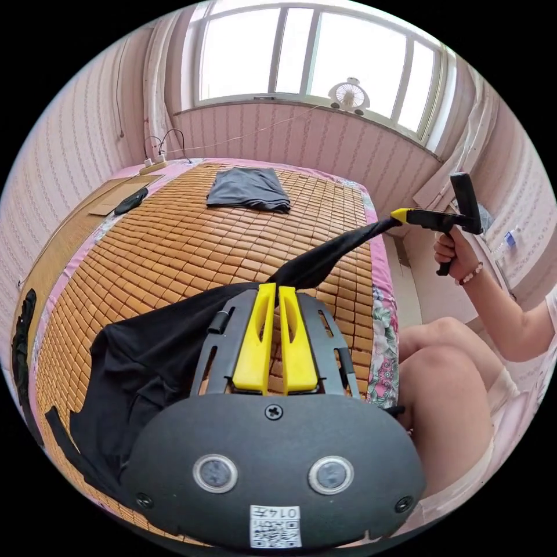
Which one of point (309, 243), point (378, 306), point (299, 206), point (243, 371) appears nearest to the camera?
point (243, 371)

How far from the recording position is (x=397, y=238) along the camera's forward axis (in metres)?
1.269

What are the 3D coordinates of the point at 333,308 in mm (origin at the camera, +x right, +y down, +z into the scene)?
(91, 41, 269)

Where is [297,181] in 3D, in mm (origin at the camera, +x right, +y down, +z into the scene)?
(65, -385, 543)

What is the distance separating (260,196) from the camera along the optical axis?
0.430 metres

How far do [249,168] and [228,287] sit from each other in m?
0.532

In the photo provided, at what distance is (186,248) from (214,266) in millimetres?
91

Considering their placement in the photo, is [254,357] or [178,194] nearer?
[254,357]

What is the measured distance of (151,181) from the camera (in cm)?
54.0

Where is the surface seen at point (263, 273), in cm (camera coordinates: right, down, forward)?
(-2.9, -1.9, 29.3)

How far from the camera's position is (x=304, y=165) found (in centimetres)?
103.1

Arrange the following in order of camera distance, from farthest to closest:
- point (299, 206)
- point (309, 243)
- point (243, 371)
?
1. point (299, 206)
2. point (309, 243)
3. point (243, 371)

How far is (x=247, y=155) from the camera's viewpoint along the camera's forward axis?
3.437 ft

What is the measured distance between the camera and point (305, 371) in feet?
0.215

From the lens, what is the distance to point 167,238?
0.332 metres

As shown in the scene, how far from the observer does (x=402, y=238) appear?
125.1cm

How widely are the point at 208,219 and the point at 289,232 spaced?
20.8cm

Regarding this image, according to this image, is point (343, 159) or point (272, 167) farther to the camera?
point (343, 159)

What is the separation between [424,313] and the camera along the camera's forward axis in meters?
0.851

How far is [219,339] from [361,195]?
709mm

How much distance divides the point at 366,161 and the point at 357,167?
0.093 m

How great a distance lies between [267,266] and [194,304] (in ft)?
0.480

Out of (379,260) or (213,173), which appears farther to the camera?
(213,173)
